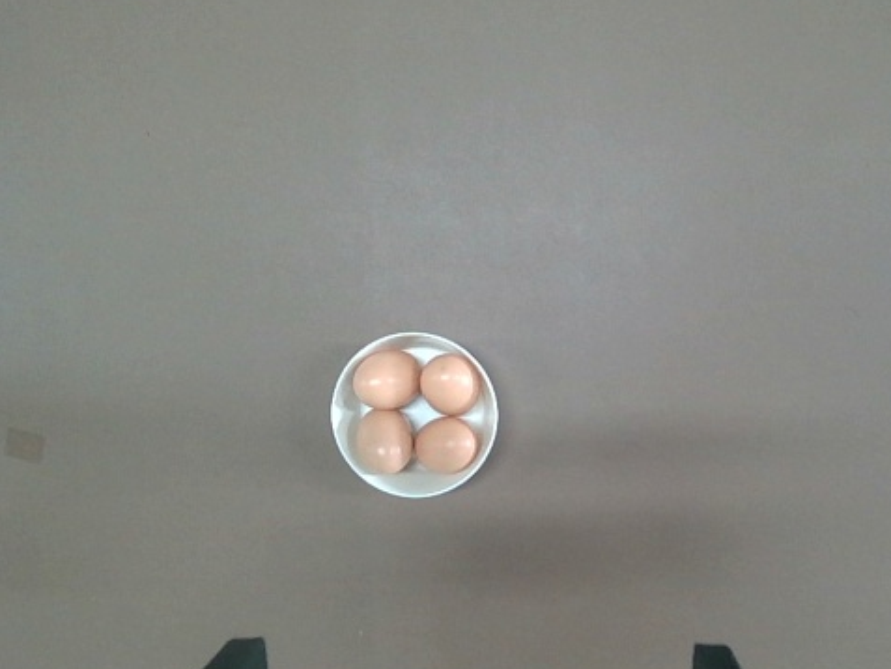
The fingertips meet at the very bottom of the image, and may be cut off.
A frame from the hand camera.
Input: 0.54 m forward along the gripper axis — would that still leave it short of the bowl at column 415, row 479?
Output: No.
Input: 0.2 m forward along the gripper axis — would that still leave it short of the orange-brown egg at column 449, row 384?
Output: Yes.
Input: I'm the arm. In my wrist camera, how far is the orange-brown egg at column 449, row 384 above or below where I'm pointing? Reply in plain English.
Output: It's 0.029 m up.
Input: how much do we shift the wrist sideways to center the fingers on the bowl
Reply in plain English.
Output: Approximately 0.074 m left.
